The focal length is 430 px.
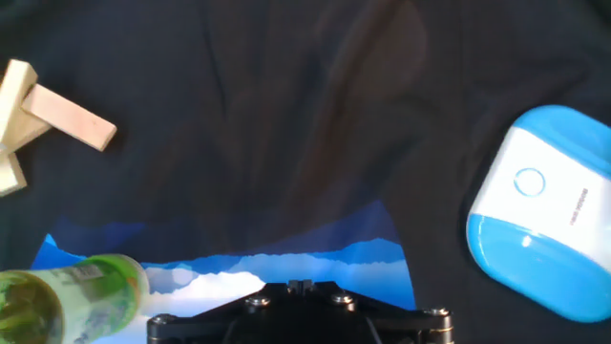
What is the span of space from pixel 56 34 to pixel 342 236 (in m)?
0.344

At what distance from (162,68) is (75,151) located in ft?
0.376

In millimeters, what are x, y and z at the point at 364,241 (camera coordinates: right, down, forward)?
(52, 68, 402)

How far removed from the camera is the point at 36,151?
16.29 inches

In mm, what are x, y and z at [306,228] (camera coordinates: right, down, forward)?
(-1, 57, 405)

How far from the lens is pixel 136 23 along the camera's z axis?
0.432 metres

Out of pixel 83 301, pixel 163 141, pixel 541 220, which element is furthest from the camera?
pixel 163 141

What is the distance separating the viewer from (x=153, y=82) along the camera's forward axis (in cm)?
42.4

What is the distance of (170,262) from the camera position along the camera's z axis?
40.1 cm

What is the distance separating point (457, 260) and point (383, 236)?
0.072 m

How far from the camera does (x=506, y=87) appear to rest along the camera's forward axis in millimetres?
422

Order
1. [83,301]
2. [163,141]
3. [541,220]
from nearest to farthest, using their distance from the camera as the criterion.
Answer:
[83,301]
[541,220]
[163,141]

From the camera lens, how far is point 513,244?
1.252ft

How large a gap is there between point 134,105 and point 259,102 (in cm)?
12.1

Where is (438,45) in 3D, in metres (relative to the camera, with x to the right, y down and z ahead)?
(0.129, -0.121, 0.428)

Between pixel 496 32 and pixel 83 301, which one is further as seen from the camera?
pixel 496 32

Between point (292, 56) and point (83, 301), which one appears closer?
point (83, 301)

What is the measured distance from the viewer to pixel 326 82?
422mm

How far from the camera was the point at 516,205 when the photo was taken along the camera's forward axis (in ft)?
1.259

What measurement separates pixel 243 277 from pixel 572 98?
1.171ft

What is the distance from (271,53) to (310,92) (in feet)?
0.183

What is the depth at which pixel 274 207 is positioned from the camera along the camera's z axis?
407mm
